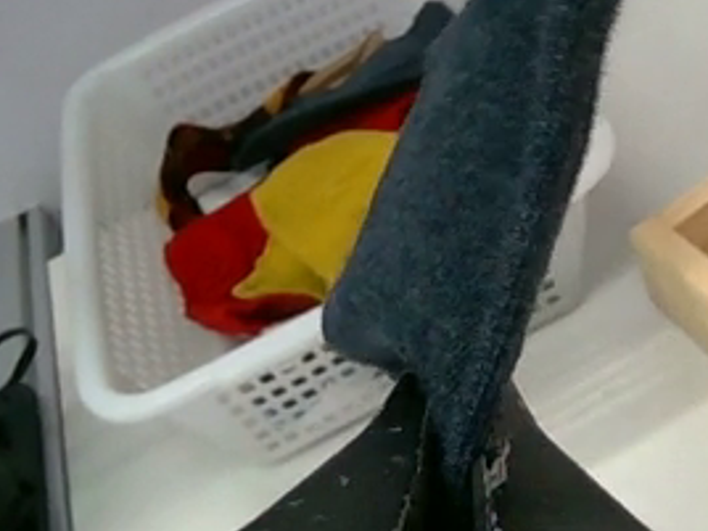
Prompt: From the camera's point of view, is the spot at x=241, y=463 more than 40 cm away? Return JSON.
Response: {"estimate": true}

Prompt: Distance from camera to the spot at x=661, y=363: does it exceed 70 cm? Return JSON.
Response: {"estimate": false}

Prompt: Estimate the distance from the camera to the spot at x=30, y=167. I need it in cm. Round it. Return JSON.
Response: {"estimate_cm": 82}

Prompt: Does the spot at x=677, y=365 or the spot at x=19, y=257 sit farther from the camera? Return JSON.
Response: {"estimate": "spot at x=19, y=257"}

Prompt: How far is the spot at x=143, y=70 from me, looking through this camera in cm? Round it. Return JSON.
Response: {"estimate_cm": 71}

